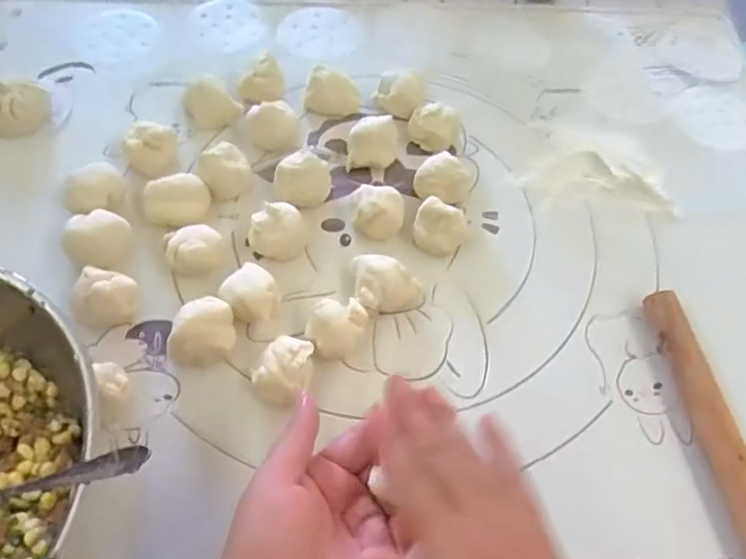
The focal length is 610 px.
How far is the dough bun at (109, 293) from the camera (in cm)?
43.9
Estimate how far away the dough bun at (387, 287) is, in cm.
46.1
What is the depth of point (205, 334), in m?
0.413
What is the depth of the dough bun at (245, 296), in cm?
44.7
